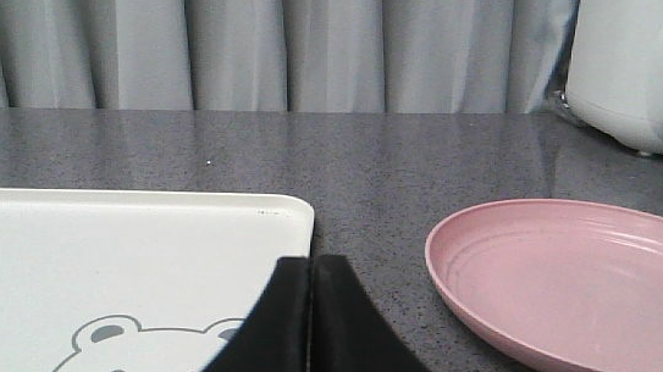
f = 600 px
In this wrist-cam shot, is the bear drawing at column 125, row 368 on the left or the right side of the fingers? left
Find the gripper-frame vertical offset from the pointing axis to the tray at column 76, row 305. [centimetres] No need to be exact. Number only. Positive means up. -14
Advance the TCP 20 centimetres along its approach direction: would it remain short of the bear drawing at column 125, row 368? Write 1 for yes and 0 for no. 0
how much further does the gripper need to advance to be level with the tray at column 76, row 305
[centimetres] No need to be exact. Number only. 20
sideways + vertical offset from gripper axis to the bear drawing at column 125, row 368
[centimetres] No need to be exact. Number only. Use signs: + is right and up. (-9, -14)
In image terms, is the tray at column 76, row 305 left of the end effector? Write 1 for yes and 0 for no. 1
